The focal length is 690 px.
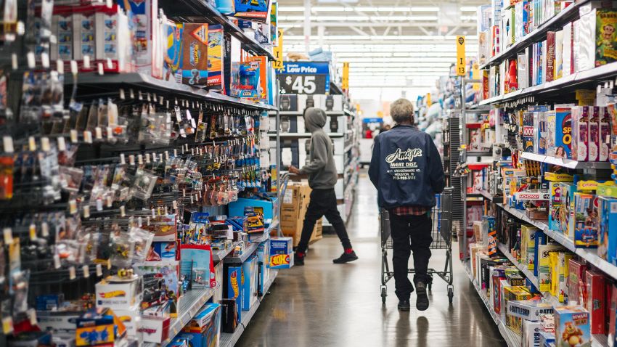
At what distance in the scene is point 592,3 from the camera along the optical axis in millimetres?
3125

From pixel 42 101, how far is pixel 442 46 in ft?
83.4

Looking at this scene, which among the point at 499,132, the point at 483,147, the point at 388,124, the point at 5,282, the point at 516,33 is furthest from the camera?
the point at 388,124

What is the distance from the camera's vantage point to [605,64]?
303 centimetres

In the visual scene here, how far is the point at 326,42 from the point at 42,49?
23.1 m

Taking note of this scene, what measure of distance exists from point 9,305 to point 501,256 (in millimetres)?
4575

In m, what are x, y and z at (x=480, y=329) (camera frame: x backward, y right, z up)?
(-5.40, 1.35, -1.21)

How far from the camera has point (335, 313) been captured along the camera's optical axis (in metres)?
5.95

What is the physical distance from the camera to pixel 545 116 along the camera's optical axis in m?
4.04

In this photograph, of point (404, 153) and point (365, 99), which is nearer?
point (404, 153)

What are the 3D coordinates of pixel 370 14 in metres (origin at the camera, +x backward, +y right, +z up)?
(-22.80, 2.04, 5.23)

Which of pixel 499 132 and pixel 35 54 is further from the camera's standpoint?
pixel 499 132

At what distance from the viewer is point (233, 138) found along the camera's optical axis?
5.62 metres

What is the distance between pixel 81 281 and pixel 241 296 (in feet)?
7.68

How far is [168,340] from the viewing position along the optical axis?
10.1 ft

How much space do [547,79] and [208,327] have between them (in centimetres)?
249

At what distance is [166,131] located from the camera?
131 inches

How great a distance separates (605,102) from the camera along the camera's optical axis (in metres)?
3.39

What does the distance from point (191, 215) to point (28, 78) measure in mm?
2405

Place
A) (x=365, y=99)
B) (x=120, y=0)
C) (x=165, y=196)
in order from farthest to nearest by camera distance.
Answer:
(x=365, y=99) → (x=165, y=196) → (x=120, y=0)

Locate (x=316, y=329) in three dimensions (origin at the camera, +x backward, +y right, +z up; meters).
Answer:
(-5.45, 0.07, -1.23)

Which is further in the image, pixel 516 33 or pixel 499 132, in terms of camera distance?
pixel 499 132

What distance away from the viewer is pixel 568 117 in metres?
3.67
